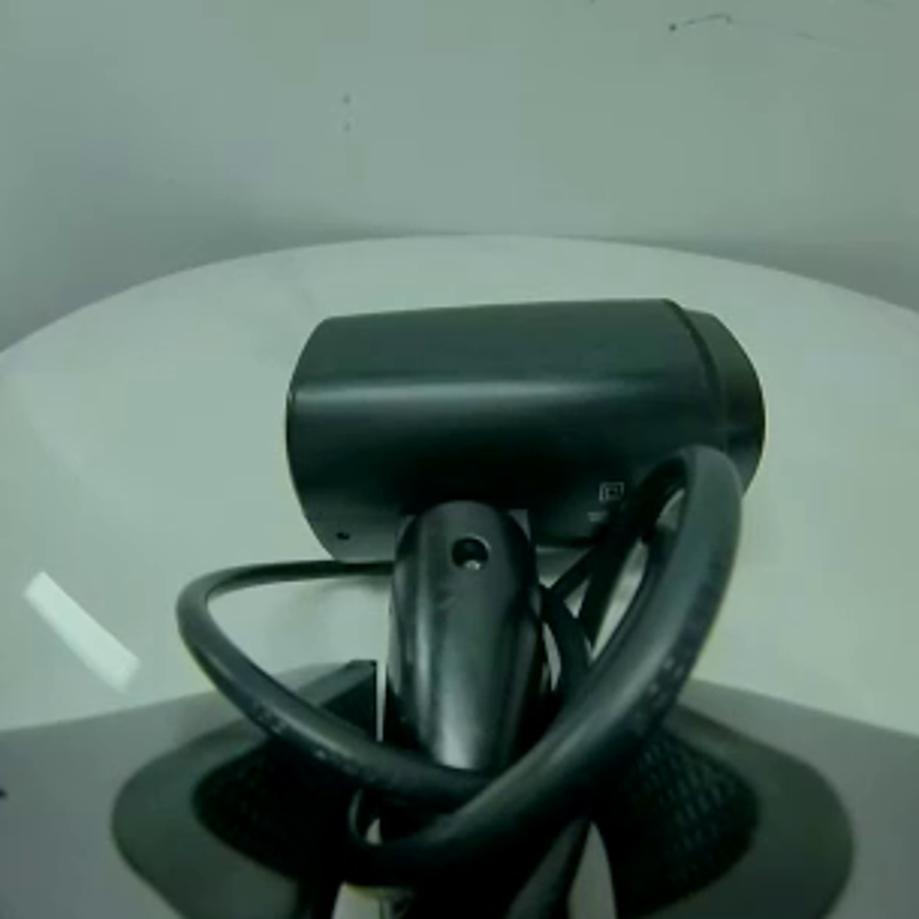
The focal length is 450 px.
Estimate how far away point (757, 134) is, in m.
0.28
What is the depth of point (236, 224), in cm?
52.5
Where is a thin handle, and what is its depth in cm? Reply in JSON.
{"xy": [462, 637], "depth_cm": 8.9}
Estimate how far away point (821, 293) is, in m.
0.29
